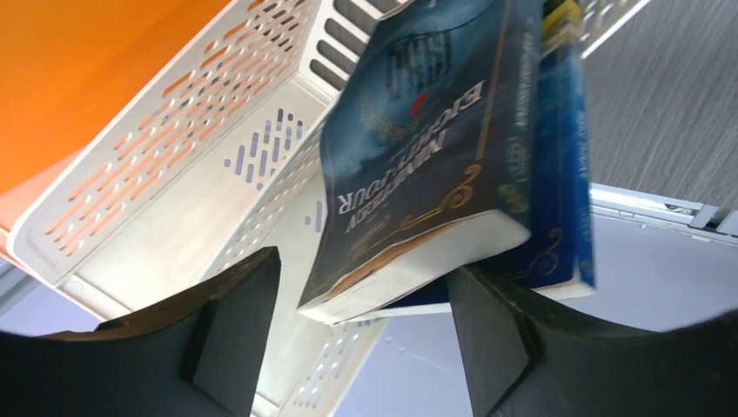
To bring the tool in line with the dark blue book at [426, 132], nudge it right.
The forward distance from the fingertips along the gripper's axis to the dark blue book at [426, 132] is 3.4 cm.
